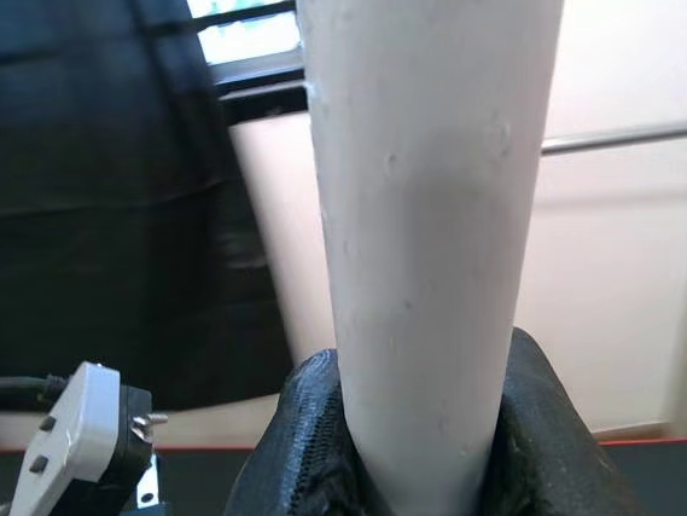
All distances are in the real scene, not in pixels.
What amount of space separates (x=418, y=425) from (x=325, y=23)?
49 mm

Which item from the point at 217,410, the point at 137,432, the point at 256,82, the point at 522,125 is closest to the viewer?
the point at 522,125

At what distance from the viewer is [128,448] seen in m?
0.15

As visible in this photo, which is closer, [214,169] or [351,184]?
[351,184]

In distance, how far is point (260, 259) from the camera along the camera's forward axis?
803mm

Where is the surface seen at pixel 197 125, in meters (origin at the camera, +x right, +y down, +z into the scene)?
(-0.203, -0.186, 0.684)

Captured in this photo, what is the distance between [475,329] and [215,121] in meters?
0.68

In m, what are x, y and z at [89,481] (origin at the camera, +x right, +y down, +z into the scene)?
(-0.073, 0.064, 0.144)

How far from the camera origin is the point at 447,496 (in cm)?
6.9

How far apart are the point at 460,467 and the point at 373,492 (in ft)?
0.04

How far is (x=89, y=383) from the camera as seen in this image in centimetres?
16.1

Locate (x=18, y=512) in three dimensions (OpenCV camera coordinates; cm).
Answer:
(-9.5, 7.5, 14.8)

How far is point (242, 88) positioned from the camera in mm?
673

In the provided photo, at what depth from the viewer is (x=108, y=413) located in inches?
6.04

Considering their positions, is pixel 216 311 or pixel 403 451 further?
pixel 216 311

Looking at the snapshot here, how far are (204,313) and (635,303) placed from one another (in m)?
0.77

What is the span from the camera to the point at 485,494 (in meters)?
0.07

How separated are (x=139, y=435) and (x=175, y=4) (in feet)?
2.00

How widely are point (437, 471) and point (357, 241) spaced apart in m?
0.03

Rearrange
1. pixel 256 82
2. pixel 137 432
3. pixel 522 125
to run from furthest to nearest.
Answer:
pixel 256 82, pixel 137 432, pixel 522 125

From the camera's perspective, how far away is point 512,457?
2.44 inches

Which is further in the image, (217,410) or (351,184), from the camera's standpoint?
(217,410)

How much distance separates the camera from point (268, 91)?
0.67m
